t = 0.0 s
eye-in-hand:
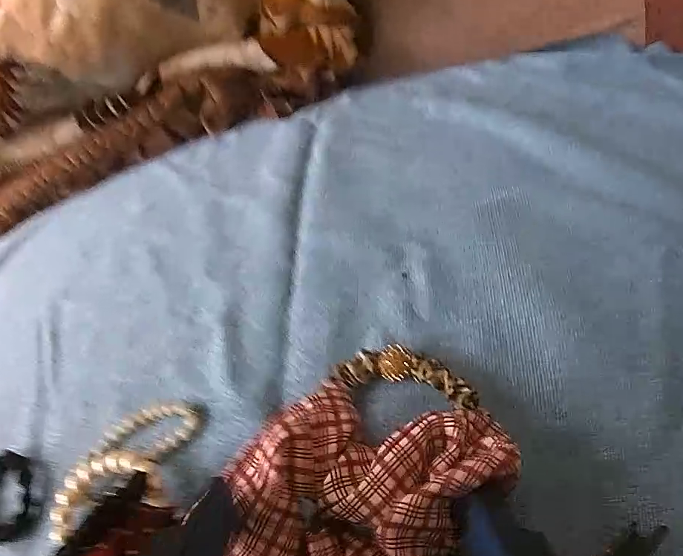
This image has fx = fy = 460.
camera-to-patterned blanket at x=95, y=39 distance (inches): 11.0
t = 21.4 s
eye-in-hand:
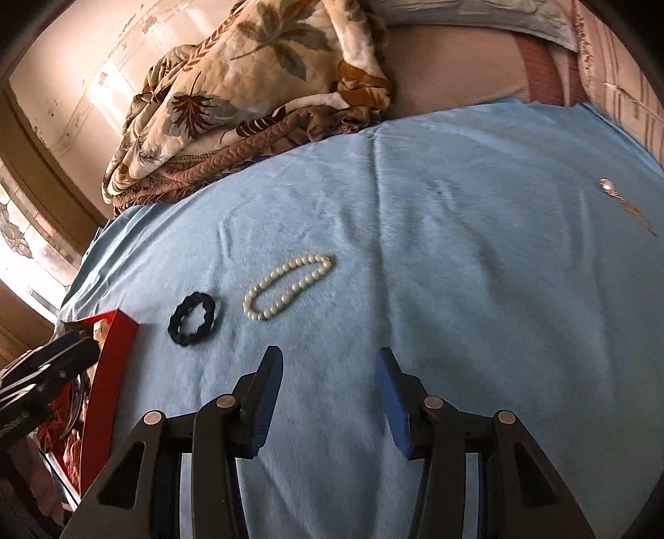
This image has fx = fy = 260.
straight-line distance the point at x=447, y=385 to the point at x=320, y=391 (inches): 2.7
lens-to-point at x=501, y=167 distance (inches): 6.9
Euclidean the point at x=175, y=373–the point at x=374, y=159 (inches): 11.2
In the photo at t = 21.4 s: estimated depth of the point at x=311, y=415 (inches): 5.1
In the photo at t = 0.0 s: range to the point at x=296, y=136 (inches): 12.0
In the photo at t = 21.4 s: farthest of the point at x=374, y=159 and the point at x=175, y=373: point at x=374, y=159
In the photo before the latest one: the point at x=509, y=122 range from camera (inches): 10.0
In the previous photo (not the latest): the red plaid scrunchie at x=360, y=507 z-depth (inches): 4.2
